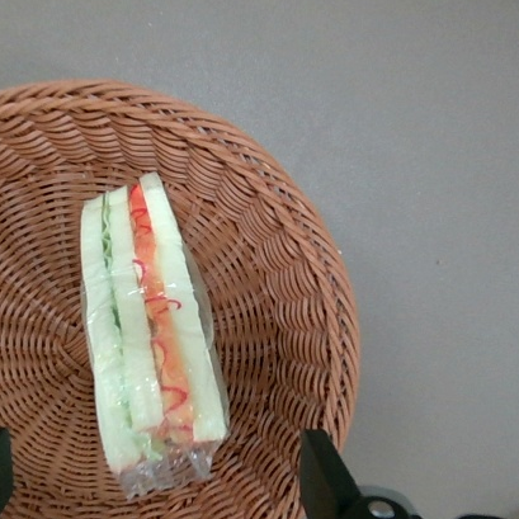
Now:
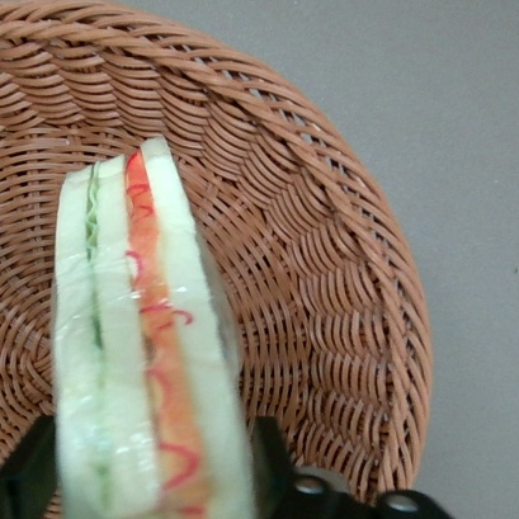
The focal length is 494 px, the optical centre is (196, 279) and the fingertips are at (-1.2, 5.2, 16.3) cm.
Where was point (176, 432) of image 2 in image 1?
[172, 378]
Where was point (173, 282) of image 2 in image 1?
[166, 280]
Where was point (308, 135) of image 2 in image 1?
[262, 171]
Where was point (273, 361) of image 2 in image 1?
[247, 338]
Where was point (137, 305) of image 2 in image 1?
[143, 297]
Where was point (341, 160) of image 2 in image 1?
[286, 189]
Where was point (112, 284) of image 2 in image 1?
[124, 284]
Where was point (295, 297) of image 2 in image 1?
[262, 288]
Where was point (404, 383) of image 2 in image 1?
[338, 350]
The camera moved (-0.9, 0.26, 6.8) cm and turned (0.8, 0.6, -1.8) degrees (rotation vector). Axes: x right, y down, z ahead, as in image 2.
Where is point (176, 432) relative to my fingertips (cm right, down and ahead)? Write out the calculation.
In image 1: (172, 378)
Lens distortion: small
Corrected for the turn = (172, 378) rotated by (-0.8, -0.6, 1.8) degrees = (164, 384)
Shift in y = 384 - 432 = -48 px
Pixels from centre = 384 - 279 = 105 px
Depth = (focal length * move down - pixels from centre * move ahead) / shift = (494 * 0.26 - 105 * 6.8) / (-48) = (128.44 - 714) / (-48) = -585.56 / (-48) = 12.2 cm
Right of the camera = (x - centre x) * depth / focal length = (176 - 196) * 12.2 / 494 = -0.5 cm
Down from the camera = (y - centre y) * depth / focal length = (432 - 279) * 12.2 / 494 = 3.8 cm
From the fingertips = (right, down, depth) - fingertips = (-0.5, 3.8, 12.2) - (-1.2, 5.2, 16.3) = (0.7, -1.4, -4.1) cm
Between the fingers? no
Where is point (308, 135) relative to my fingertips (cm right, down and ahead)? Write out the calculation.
In image 1: (262, 171)
Lens distortion: small
Corrected for the turn = (262, 171) rotated by (-0.8, -0.6, 1.8) degrees = (260, 180)
Shift in x = 260 - 308 = -48 px
Pixels from centre = 260 - 196 = 64 px
Depth = (focal length * move right - pixels from centre * move ahead) / shift = (494 * (-0.9) - 64 * 6.8) / (-48) = (-444.6 - 435.2) / (-48) = -879.8 / (-48) = 18.3 cm
Right of the camera = (x - centre x) * depth / focal length = (308 - 196) * 18.3 / 494 = 4.1 cm
Down from the camera = (y - centre y) * depth / focal length = (135 - 279) * 18.3 / 494 = -5.3 cm
From the fingertips = (right, down, depth) - fingertips = (4.1, -5.3, 18.3) - (-1.2, 5.2, 16.3) = (5.3, -10.5, 2.0) cm
Between the fingers? no
